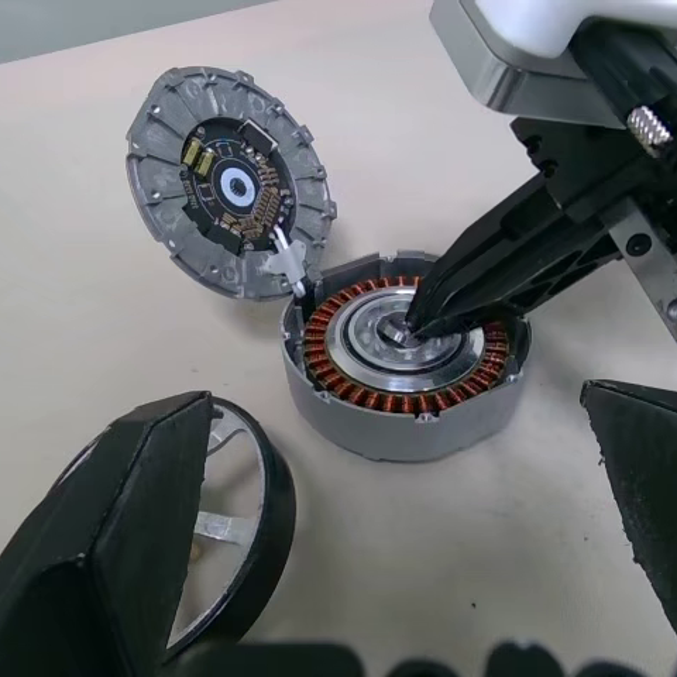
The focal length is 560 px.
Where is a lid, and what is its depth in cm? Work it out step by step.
Position in the image: (226, 172)
Edge pixels: (146, 100), (318, 272)
Span in the image = sqrt((318 - 146)^2 + (272 - 100)^2) = 243 px
Actual span ≈ 8.8 cm
Depth = focal length * actual span / span in the image = 560 * 8.8 / 243 = 20.3 cm
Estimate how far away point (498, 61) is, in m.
0.100
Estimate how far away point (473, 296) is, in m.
0.175
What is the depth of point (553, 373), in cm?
21.9
